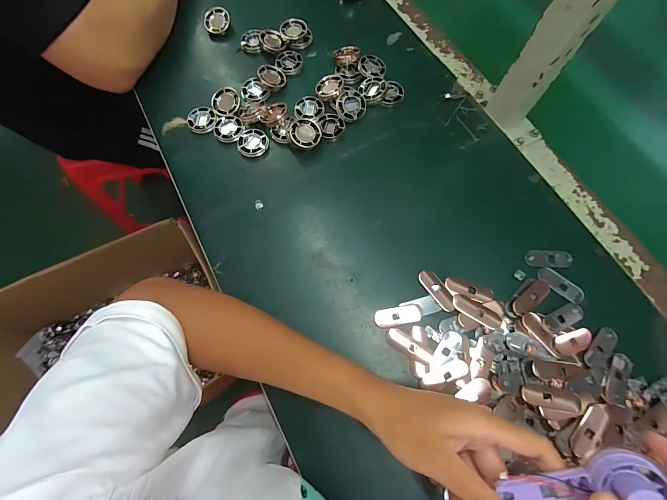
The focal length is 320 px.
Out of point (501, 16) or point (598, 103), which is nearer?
point (598, 103)

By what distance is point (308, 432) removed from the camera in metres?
0.316

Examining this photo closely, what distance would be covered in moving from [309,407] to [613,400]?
28.8 centimetres

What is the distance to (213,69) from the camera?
1.544ft

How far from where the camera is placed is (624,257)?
0.366 m

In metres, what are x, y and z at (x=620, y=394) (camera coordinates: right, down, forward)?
(0.272, 0.137, 0.313)

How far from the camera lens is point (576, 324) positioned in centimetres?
33.7

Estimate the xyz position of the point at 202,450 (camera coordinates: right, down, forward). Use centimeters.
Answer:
(-9.3, 14.2, 22.5)

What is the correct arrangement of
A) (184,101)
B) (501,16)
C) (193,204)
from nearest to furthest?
(193,204), (184,101), (501,16)

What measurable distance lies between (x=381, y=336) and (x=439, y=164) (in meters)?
0.228

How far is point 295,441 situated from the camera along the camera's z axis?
31.1 centimetres

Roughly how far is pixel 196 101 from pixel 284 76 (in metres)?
0.134

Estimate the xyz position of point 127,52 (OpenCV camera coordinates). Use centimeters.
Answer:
(-26.9, -25.9, 40.8)

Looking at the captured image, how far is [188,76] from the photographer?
464 mm

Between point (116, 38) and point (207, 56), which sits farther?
point (207, 56)

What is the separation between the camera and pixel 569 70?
49.5 centimetres

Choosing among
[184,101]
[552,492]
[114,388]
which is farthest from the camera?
[184,101]

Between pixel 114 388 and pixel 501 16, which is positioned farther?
pixel 501 16

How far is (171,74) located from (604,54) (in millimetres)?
647

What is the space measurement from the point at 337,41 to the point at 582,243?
42.5 cm

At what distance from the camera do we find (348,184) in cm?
40.7

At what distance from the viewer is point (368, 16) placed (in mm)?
494

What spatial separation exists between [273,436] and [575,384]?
0.298m
